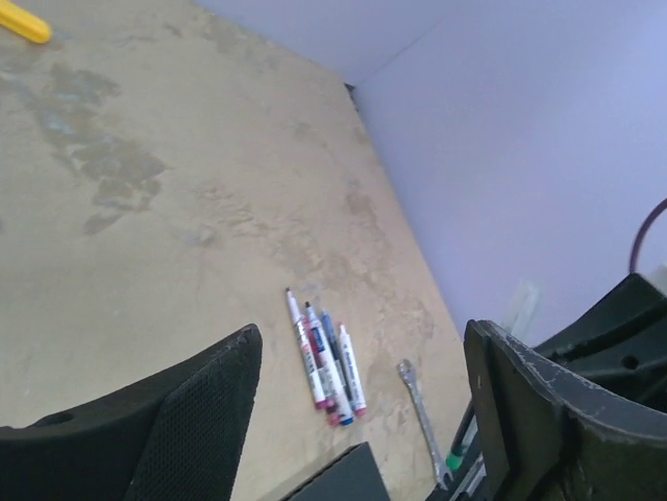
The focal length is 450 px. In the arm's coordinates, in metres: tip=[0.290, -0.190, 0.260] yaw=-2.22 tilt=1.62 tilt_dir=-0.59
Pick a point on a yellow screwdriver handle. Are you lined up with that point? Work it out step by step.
Yellow screwdriver handle: pixel (18, 25)
Where the gripper would land, going straight down: (47, 494)
Gap right in the picture ≈ -0.190 m
Gap up in the picture ≈ 0.297 m
Picture right, in the arm's axes = (cos(yaw), sin(yaw)) = (cos(-2.22), sin(-2.22)) = (-0.605, -0.797)
Picture up, in the arm's axes = (-sin(yaw), cos(yaw)) = (0.797, -0.605)
Move = gap right * picture right + gap up * picture up = -0.190 * (-0.605, -0.797) + 0.297 * (0.797, -0.605) = (0.352, -0.028) m
New position = tip + move = (0.290, -0.190) + (0.352, -0.028) = (0.642, -0.218) m
Distance to move = sqrt(0.352^2 + (-0.028)^2) = 0.353 m
Lined up (within 0.02 m)? 0.353 >= 0.02, so no
